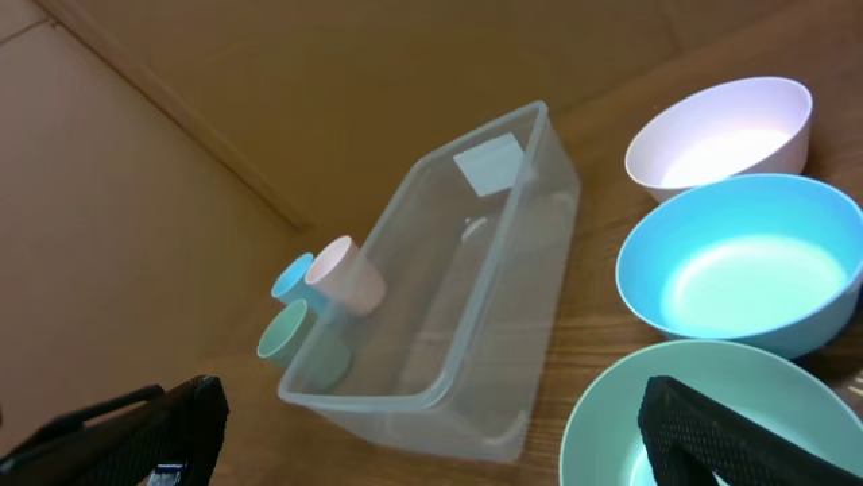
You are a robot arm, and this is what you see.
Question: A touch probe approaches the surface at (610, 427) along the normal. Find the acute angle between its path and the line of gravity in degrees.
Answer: 71°

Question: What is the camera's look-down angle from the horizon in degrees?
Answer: 26°

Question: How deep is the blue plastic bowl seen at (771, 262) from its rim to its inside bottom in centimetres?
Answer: 4.7cm

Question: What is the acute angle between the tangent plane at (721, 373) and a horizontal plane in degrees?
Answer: 76°

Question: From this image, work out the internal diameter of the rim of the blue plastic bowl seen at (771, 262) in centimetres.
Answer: 11.2cm

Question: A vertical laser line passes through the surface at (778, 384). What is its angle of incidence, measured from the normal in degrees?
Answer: 78°

